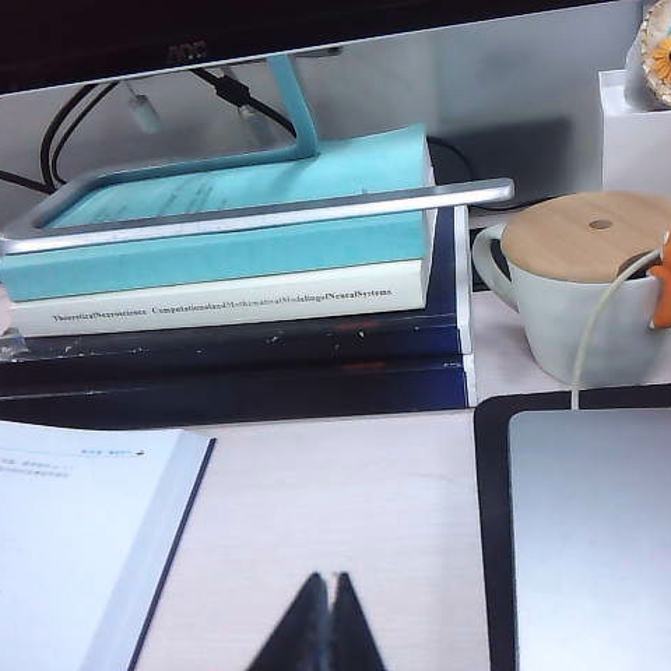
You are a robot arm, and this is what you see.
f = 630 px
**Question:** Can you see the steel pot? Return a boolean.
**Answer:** false

